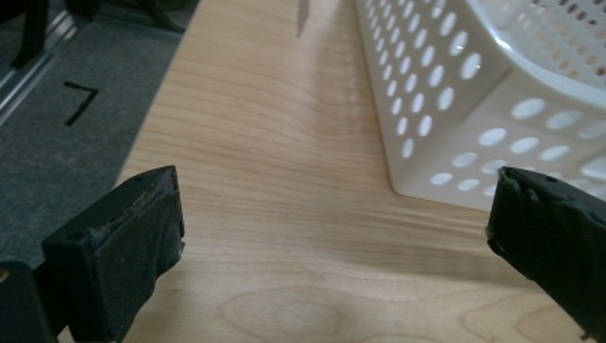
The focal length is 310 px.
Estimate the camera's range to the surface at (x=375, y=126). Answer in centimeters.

18.7 centimeters.

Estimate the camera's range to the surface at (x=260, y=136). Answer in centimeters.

15.7 centimeters.

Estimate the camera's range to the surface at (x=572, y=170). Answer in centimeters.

13.0 centimeters.

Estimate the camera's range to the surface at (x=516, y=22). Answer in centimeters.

34.0 centimeters.

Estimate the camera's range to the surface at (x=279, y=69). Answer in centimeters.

19.4 centimeters.

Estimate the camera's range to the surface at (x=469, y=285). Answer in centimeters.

14.0 centimeters.

